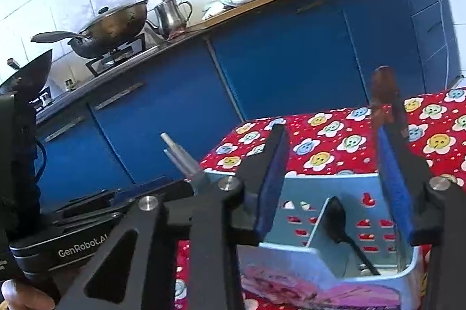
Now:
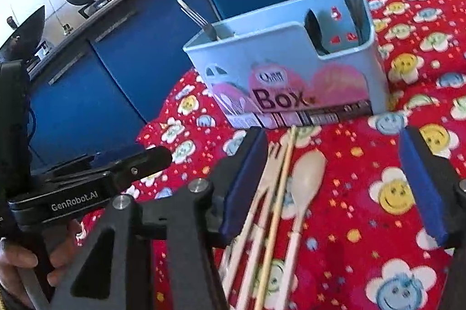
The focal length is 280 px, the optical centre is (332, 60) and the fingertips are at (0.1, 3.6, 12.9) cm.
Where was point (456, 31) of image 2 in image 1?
out of view
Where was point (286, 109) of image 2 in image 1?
[294, 298]
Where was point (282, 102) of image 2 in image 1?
[289, 294]
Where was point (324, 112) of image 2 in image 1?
[340, 308]
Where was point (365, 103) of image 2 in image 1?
[394, 307]
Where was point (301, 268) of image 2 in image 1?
out of view
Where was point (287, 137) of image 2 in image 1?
out of view
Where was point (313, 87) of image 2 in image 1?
[329, 293]
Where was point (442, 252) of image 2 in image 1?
out of view
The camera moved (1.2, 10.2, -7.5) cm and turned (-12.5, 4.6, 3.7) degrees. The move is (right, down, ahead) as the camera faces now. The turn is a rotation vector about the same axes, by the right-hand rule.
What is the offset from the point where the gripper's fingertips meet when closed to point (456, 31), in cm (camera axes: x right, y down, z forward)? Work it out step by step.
Same point in image 1: out of view, so can't triangulate
Estimated depth: about 31.4 cm
Right of the camera: about 15.0 cm
Down from the camera: about -3.5 cm
Offset = (right, down, depth) - fingertips = (15.0, -3.5, 31.4) - (0.1, 3.6, 12.9) = (14.9, -7.1, 18.5) cm
Would the fingertips close on that exact spot? no
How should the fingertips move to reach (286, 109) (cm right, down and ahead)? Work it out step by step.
Same point in image 1: (294, 298)
Lens distortion: too large to triangulate
Estimated depth: about 26.8 cm
Right of the camera = (x - centre x) * depth / focal length = (286 - 332) * 26.8 / 280 = -4.4 cm
Down from the camera = (y - centre y) * depth / focal length = (109 - 60) * 26.8 / 280 = 4.7 cm
Offset = (right, down, depth) - fingertips = (-4.4, 4.7, 26.8) - (0.1, 3.6, 12.9) = (-4.5, 1.1, 13.9) cm
Would the fingertips close on that exact spot? no
